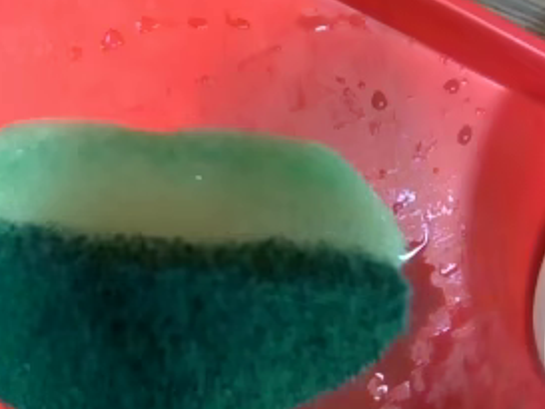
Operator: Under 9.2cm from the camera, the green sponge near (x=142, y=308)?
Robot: yep
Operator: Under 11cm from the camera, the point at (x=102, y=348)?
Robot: yep
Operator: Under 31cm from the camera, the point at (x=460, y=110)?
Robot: yep
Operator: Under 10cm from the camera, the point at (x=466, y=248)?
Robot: nope
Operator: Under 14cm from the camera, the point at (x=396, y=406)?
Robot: nope
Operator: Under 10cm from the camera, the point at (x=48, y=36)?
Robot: nope
